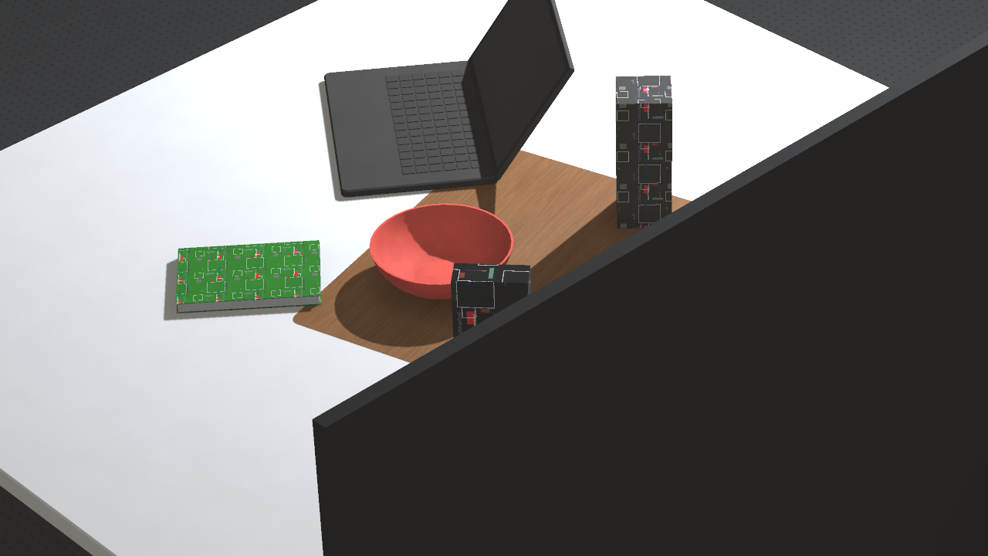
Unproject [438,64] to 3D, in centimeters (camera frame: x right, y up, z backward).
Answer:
(-8.0, 31.1, -433.9)

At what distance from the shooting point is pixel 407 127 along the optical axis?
13.777 feet

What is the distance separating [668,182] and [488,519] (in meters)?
0.863

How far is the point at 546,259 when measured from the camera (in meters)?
3.943

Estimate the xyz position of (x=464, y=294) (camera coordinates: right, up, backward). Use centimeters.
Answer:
(-3.6, -2.0, -361.1)

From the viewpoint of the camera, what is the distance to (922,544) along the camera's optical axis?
3919 millimetres

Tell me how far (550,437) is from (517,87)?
100.3 centimetres

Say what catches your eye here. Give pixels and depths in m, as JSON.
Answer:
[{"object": "laptop", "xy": [449, 108], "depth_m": 4.236}, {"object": "bowl", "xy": [436, 244], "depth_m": 3.956}]

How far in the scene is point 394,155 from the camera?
414.1cm

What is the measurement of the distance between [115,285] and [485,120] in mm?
604

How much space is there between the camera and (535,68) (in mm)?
4109

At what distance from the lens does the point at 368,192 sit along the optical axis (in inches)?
160.50

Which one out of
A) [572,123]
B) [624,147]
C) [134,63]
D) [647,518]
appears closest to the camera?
[647,518]

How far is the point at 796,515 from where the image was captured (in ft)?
12.025

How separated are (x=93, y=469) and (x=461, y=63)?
101.3 centimetres

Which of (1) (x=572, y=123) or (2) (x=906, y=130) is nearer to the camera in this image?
(2) (x=906, y=130)

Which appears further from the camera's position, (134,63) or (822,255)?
(134,63)

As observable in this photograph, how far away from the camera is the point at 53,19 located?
595.8 cm
